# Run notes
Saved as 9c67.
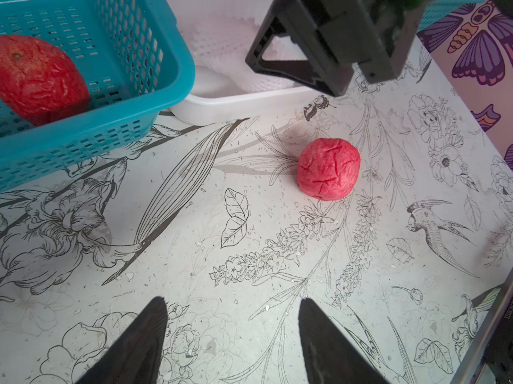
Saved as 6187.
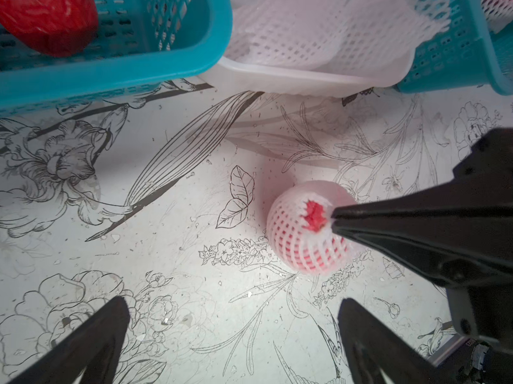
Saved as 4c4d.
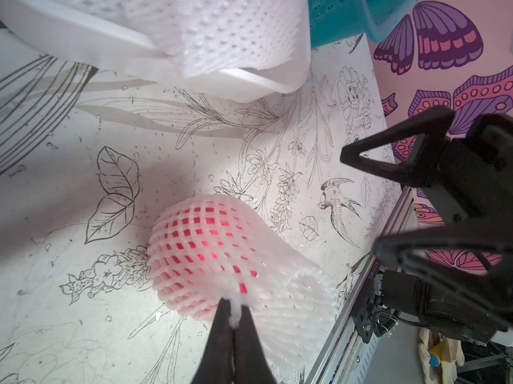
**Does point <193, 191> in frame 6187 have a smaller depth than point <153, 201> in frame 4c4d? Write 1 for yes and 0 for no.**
0

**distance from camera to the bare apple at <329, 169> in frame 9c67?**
About 24.3 cm

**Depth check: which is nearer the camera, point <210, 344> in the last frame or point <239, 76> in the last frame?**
Point <210, 344> in the last frame

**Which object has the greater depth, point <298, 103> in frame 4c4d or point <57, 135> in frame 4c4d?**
Point <298, 103> in frame 4c4d

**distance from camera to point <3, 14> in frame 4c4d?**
About 10.3 cm

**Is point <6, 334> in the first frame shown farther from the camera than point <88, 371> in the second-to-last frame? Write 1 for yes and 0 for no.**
1

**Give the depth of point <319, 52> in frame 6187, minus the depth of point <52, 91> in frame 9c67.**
4.8 cm

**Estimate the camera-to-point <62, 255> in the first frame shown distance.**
About 18.1 cm

